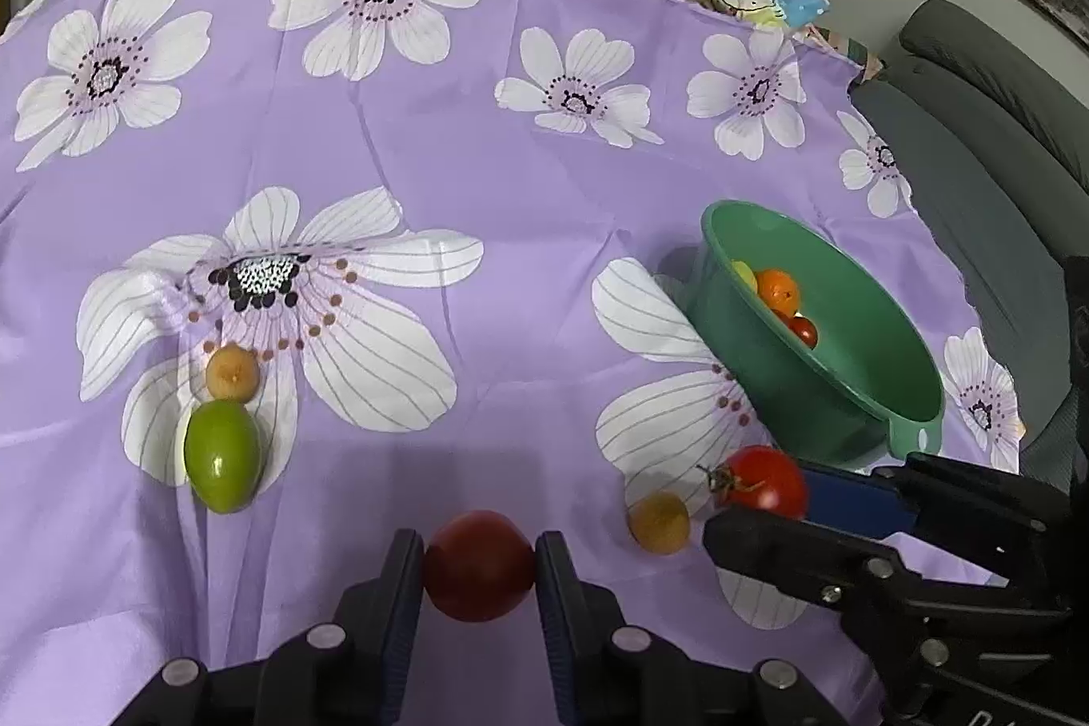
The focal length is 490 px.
the dark red tomato at (476,568), width
Give it in cm. Return JSON.
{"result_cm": 2.8}
whats closer to the camera the small tan round fruit at (233,377) or the dark red tomato at (476,568)
Return JSON.
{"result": "dark red tomato"}
For the log: distance between the dark red tomato at (476,568) and the green oval fruit at (224,442)? Give it in cm. Return JSON.
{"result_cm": 11.7}
